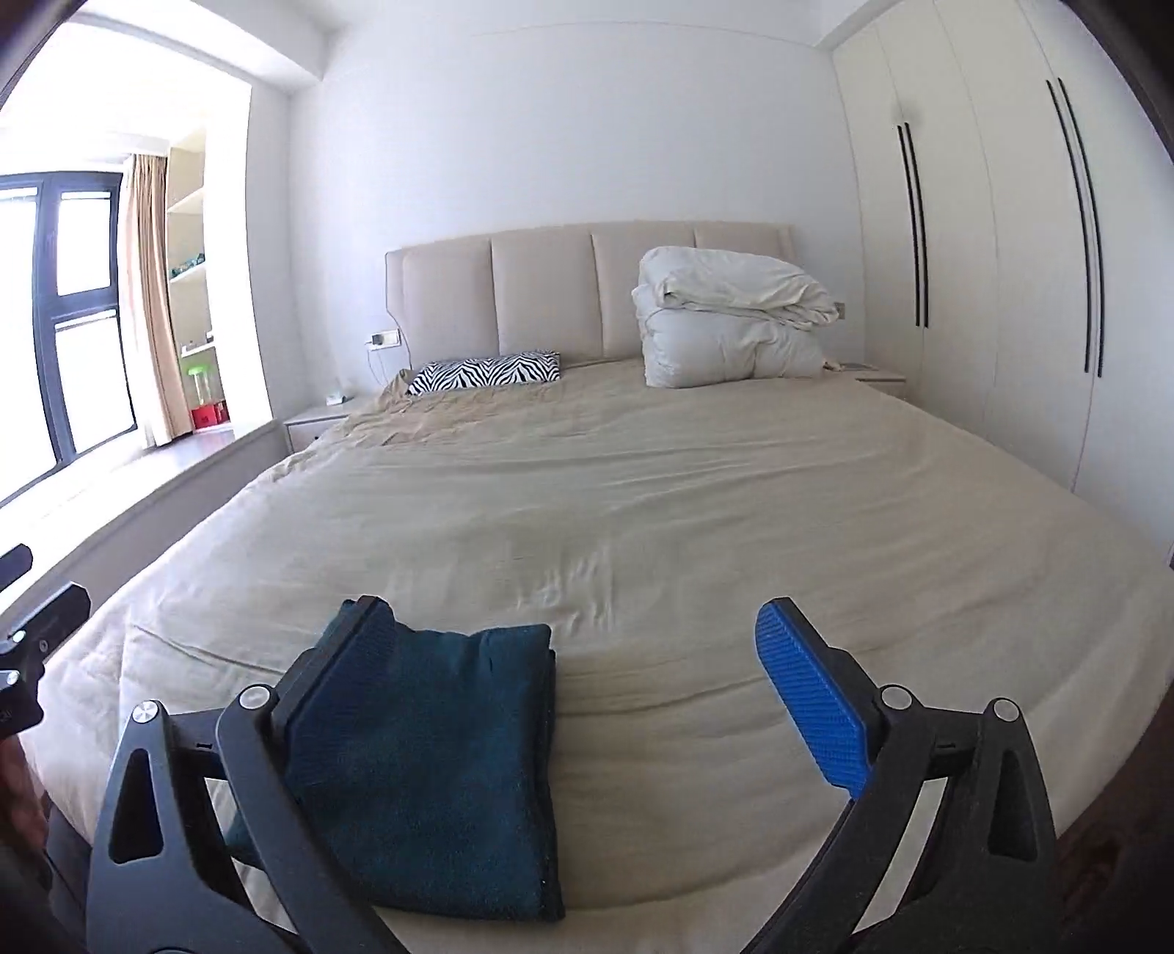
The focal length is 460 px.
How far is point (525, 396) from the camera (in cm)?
152.1
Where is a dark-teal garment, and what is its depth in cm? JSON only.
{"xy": [417, 746], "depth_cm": 28.6}
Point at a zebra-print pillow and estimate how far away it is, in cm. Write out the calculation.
Location: (536, 365)
Edge pixels: (412, 379), (558, 365)
Size in the image = √((558 - 412)² + (379 - 365)²) = 147 px
Real size ≈ 60.6 cm
Distance = focal length · real size / size in the image = 460 · 60.6 / 147 = 189.6 cm
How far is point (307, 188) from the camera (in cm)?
182.0
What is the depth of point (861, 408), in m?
1.074
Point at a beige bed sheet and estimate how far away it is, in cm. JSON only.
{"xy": [633, 518], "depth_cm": 66.7}
